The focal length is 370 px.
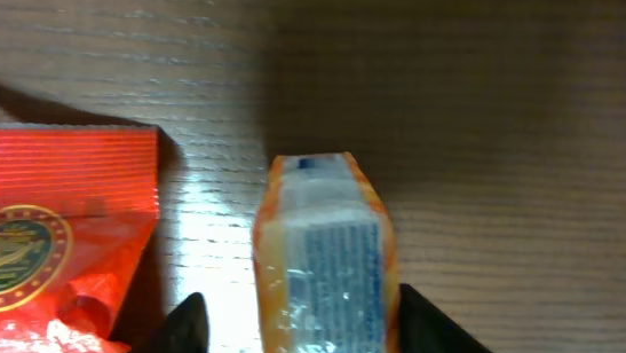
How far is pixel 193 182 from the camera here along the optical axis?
11.7cm

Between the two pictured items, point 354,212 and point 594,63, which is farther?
point 594,63

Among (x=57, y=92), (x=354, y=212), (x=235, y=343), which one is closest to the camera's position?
(x=354, y=212)

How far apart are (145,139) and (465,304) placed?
4.92 inches

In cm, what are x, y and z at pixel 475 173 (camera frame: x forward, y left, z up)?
(12.5, -5.3, 0.1)

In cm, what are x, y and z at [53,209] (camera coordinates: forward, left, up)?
(9.5, 7.0, -0.9)

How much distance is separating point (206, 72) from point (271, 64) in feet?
0.064

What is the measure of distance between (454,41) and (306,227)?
0.078 metres

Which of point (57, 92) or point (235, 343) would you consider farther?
point (235, 343)

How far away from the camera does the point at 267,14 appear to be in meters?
0.106

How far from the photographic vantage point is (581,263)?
5.45 inches

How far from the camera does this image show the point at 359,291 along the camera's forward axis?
7.4 centimetres

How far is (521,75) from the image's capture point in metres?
0.118

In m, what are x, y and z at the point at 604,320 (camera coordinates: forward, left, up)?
(0.147, -0.112, -0.055)

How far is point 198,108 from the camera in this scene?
111mm

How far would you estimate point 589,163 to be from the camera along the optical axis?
0.128 meters

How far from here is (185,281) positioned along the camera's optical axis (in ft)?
0.416

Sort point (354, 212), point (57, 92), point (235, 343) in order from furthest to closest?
point (235, 343) > point (57, 92) > point (354, 212)

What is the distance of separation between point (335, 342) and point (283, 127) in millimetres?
64

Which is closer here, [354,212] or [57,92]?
[354,212]

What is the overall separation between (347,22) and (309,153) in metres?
0.040

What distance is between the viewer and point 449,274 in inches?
5.31
